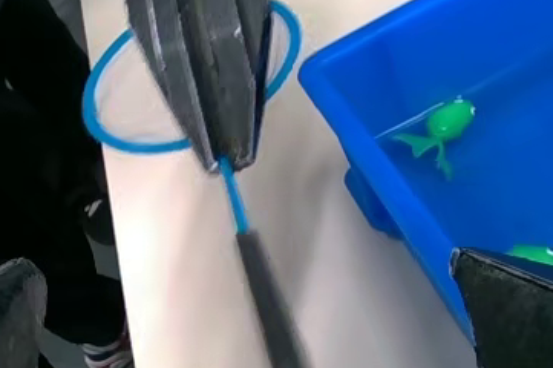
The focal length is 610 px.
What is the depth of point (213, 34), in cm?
13.2
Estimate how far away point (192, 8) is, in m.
0.136
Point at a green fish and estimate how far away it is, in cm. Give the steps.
Position in the image: (449, 120)
Edges: (425, 152), (460, 100)
Apparent size = √((460 - 425)² + (152 - 100)²) = 63 px
Physical size ≈ 2.8 cm
Distance = focal length × physical size / apparent size = 610 × 2.8 / 63 = 27.1 cm
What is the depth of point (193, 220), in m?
0.356
